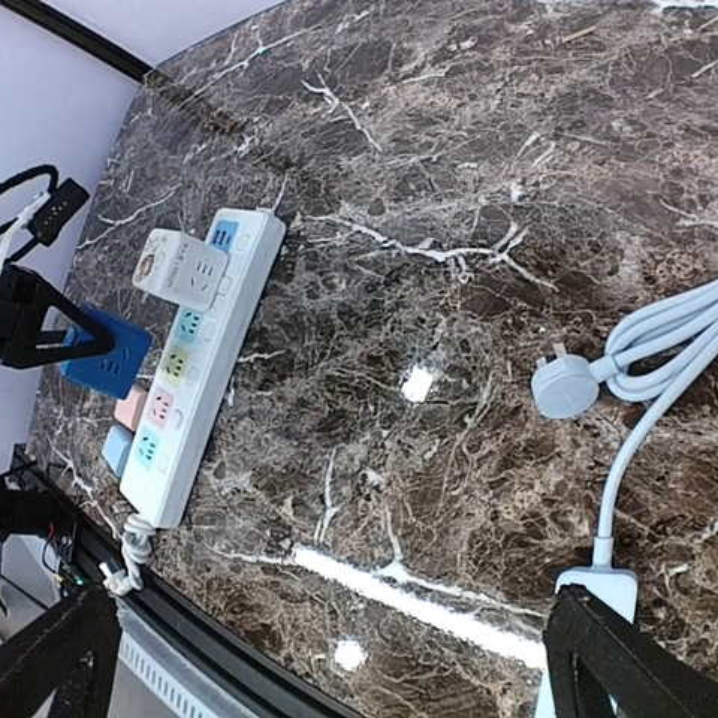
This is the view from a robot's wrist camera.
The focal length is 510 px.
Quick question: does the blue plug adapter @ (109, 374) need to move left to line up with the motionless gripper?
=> Nope
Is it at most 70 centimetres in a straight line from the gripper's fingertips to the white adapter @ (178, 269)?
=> Yep
